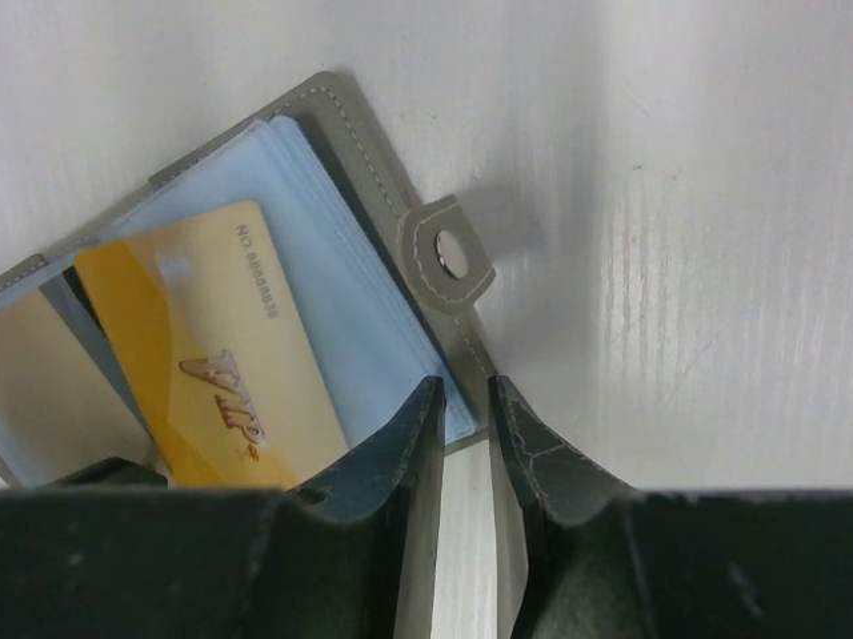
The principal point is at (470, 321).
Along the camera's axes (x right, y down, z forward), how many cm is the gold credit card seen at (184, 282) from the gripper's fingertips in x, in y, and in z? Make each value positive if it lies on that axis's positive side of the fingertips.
(-7.4, -2.7, 0.2)
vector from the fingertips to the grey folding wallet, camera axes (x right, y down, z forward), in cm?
(-13.1, -0.7, 1.6)
